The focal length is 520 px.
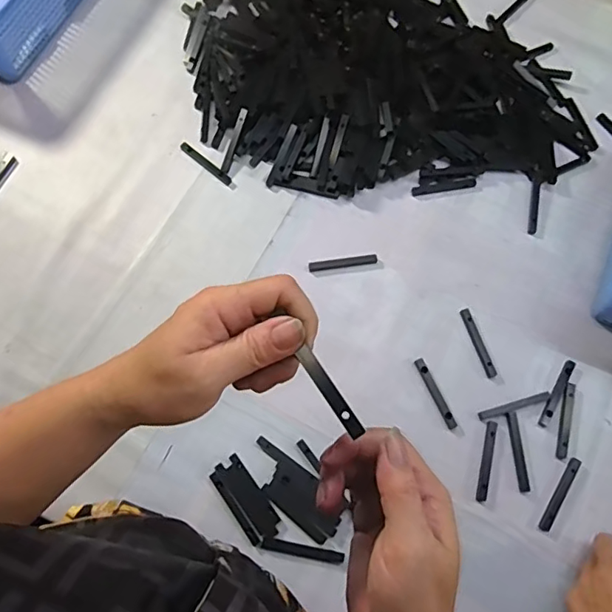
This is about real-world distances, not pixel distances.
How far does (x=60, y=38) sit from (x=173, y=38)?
0.504 feet

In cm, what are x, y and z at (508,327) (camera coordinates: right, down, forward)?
(21.9, 2.4, 56.3)

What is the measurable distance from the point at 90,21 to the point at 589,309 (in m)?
0.727

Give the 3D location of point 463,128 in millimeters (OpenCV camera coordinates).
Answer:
(190, -213, 626)

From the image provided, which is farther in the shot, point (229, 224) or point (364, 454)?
point (229, 224)

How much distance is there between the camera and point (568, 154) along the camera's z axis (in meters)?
0.627

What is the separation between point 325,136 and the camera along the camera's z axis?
0.605 metres

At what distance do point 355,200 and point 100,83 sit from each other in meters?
0.364

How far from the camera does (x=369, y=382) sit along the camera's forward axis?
0.535 m

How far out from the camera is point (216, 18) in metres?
0.680

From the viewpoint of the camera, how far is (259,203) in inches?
23.93

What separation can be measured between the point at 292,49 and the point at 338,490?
1.804 ft

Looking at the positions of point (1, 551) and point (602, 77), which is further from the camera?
point (602, 77)

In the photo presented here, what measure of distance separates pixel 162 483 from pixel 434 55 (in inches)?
22.92

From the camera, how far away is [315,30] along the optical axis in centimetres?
64.1

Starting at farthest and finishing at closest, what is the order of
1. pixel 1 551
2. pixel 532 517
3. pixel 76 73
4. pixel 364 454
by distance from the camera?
pixel 76 73 → pixel 532 517 → pixel 364 454 → pixel 1 551

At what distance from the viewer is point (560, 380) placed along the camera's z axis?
0.542 m

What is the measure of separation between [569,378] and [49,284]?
1.840 ft

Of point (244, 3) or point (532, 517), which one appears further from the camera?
point (244, 3)

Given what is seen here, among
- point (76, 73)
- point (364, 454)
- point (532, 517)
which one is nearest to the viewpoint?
point (364, 454)

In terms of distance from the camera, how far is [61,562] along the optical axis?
9.32 inches

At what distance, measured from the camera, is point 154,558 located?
0.269 metres

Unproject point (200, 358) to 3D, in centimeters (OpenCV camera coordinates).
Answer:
(-5.1, 2.5, 25.3)
